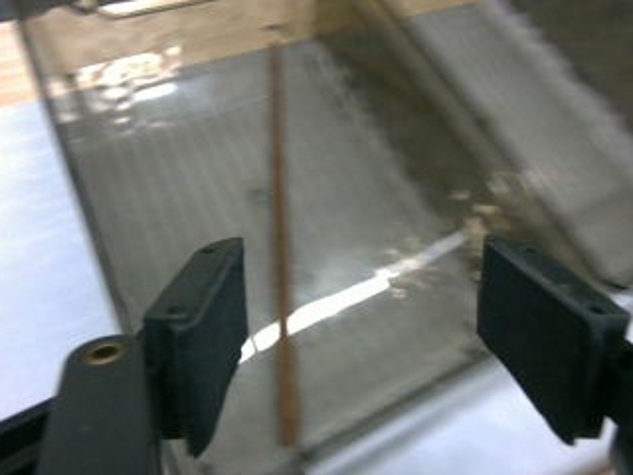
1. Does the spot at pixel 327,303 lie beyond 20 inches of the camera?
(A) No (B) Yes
A
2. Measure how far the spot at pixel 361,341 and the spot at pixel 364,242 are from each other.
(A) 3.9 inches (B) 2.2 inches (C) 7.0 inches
B
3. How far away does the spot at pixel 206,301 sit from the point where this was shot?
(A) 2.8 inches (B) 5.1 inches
A
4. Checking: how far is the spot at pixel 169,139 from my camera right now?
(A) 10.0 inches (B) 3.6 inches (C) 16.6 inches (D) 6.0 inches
A
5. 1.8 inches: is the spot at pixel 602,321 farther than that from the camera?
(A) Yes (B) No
A
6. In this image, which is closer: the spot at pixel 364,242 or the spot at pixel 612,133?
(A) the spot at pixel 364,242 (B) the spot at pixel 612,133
A
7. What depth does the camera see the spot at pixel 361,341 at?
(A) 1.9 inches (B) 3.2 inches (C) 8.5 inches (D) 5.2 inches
C
